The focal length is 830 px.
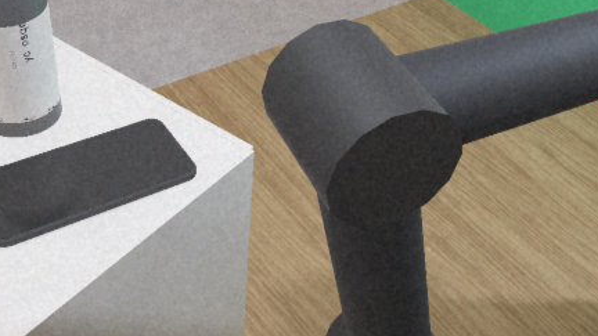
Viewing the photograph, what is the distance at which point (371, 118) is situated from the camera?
0.402 metres

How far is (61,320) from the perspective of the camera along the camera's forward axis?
1.761 ft

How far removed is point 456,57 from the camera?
47.2 cm

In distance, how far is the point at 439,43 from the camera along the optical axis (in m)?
1.307

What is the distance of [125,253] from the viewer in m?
0.566

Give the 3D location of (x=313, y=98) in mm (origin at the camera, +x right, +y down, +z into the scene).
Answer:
(7, -36, 427)

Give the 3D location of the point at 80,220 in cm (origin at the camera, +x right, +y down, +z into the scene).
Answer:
(-15.5, 3.7, 58.3)

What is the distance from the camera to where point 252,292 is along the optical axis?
911 mm

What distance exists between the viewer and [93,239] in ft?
1.879

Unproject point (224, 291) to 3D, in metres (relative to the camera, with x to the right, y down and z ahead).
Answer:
(-0.066, 0.108, 0.731)

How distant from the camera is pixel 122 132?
2.122 feet

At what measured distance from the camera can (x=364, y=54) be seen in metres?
0.435
